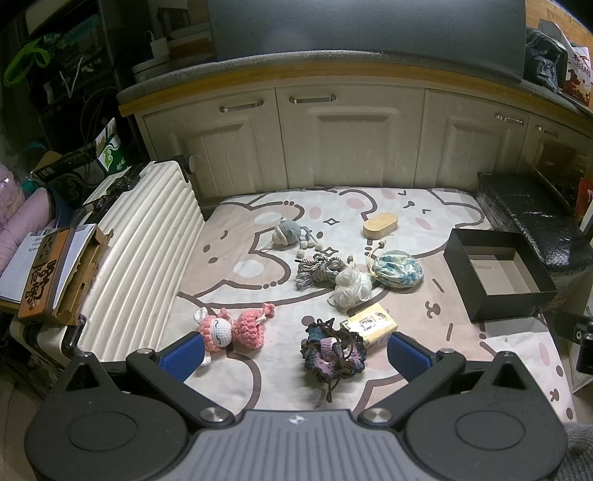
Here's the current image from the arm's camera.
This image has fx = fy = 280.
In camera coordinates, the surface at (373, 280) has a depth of 48.4 centimetres.
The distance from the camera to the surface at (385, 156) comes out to 63.3 centimetres.
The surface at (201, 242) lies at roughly 62.3 centimetres from the camera.
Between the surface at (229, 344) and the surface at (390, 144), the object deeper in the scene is the surface at (390, 144).
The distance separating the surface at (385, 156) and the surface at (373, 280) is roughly 35.4 centimetres.
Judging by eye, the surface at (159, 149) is 62.1 centimetres from the camera.
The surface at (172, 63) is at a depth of 54.5 centimetres.
